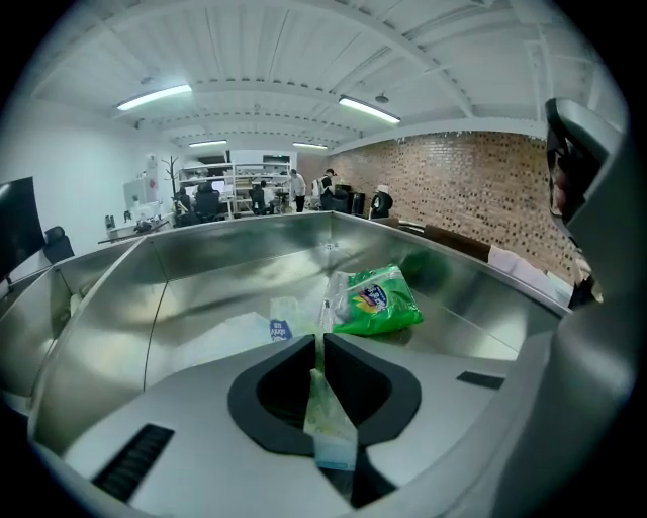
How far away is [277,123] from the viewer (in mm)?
3227

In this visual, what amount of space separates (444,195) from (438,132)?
1401 millimetres

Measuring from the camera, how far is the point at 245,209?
4249 mm

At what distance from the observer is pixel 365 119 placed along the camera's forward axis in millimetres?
2941

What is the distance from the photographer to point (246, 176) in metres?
3.952

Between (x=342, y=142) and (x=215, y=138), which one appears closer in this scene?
(x=215, y=138)

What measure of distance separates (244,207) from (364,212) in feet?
11.938

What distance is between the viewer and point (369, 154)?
3857 millimetres

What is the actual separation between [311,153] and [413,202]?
359.9 cm

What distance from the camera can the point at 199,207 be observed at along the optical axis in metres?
2.013

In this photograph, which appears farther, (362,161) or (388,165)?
(362,161)

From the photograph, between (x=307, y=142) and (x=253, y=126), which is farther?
(x=307, y=142)

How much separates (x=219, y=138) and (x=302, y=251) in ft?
17.428

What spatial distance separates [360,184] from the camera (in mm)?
4404

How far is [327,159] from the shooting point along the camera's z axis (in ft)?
15.778

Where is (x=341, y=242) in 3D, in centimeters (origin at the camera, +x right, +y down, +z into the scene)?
(3.6, -2.8, 30.9)

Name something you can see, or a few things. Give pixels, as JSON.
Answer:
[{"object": "thin pale green packet", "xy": [331, 430]}, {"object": "bright green packet", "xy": [376, 300]}, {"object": "blue label", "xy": [275, 327]}]

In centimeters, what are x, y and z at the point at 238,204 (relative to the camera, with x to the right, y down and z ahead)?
(-255.5, -153.5, 412.8)
